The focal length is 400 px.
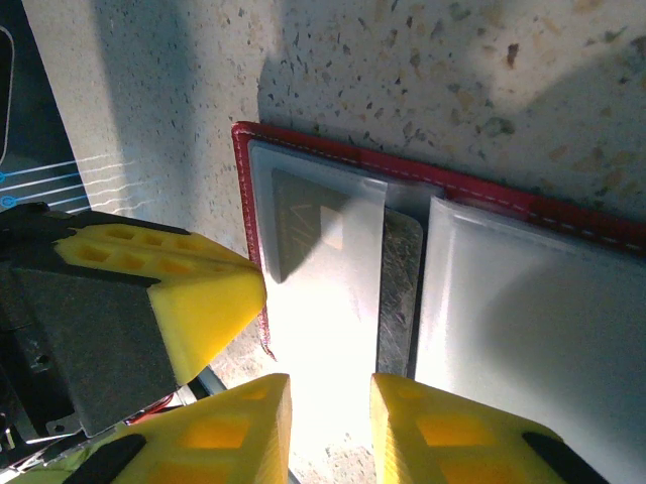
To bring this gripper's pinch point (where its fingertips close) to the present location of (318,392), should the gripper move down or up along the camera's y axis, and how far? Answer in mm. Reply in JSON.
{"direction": "down", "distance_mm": 25}

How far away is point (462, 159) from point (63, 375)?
121 mm

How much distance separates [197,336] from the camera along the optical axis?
4.70 inches

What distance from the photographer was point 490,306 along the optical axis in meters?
0.077

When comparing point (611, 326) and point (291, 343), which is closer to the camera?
point (611, 326)

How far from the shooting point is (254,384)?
0.083 meters

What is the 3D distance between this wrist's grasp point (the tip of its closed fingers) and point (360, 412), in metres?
0.051

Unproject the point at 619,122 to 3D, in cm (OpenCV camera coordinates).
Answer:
(4.3, -1.8, 5.8)

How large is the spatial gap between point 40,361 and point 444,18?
13.9 cm

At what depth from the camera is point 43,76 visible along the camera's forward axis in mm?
507

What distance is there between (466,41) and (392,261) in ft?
0.156

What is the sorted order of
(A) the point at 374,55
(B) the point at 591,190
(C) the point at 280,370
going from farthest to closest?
(C) the point at 280,370 → (A) the point at 374,55 → (B) the point at 591,190

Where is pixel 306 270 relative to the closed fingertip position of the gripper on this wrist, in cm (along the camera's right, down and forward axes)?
(-0.7, -2.7, 3.2)

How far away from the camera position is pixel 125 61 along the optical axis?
0.221 meters

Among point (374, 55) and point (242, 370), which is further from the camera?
point (242, 370)

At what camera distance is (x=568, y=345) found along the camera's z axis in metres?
0.071

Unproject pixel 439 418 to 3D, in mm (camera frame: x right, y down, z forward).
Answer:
(20, 31, 70)

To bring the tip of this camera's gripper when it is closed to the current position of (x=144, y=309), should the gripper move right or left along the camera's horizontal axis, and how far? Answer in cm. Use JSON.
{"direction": "left", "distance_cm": 5.1}

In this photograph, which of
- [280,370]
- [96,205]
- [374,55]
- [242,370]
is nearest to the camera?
[374,55]

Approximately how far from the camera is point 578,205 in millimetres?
65

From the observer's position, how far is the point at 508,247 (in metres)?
0.072

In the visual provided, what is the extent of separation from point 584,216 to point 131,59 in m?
0.230

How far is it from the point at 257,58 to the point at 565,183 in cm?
9.6

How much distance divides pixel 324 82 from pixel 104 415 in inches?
4.58

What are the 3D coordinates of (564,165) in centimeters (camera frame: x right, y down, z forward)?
(4.0, -1.3, 6.5)

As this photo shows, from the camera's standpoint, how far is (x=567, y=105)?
0.062m

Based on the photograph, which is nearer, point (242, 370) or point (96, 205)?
point (242, 370)
